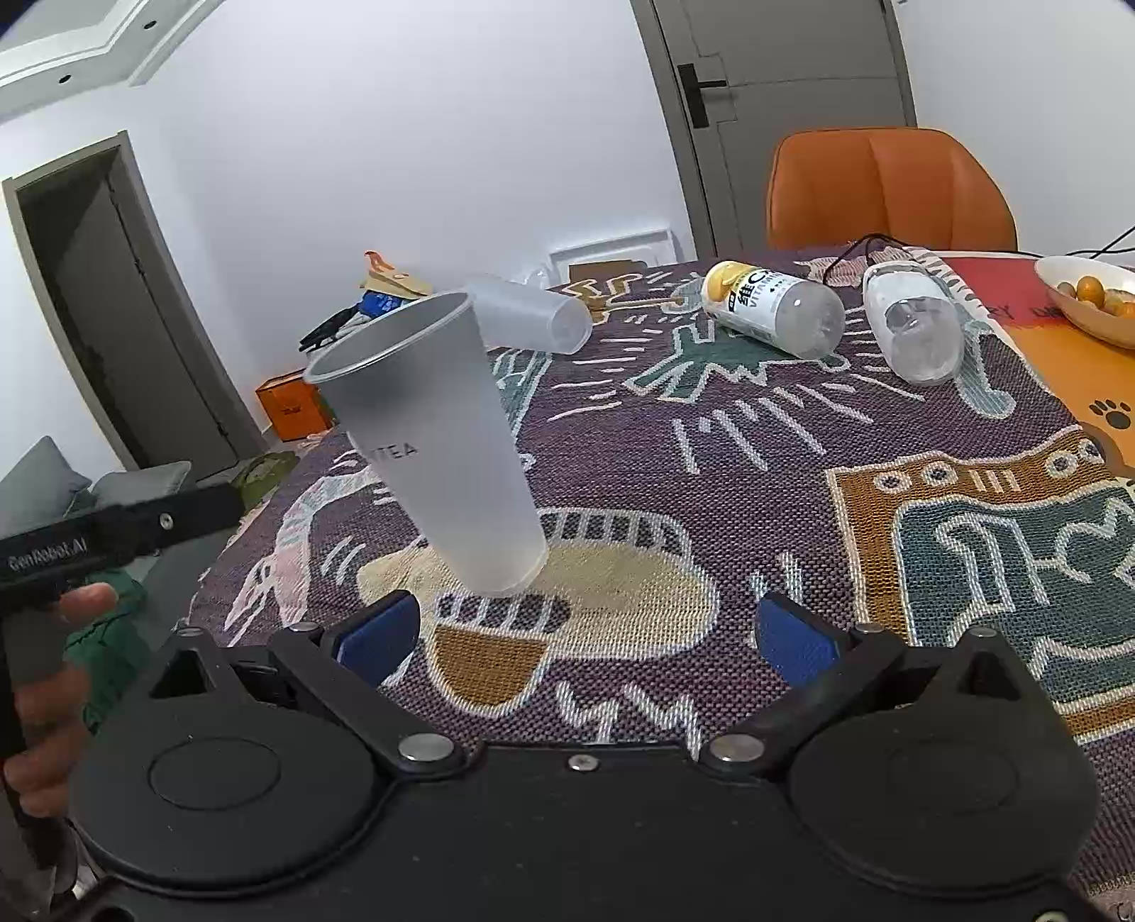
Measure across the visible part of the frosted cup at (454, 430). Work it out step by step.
True size ≈ 15.5 cm
Endpoints: (374, 320), (546, 555)
Size in the image = √((546 - 374)² + (555 - 320)²) = 291 px
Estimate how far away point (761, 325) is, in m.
0.386
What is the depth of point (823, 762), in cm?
5.0
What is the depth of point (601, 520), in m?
0.306
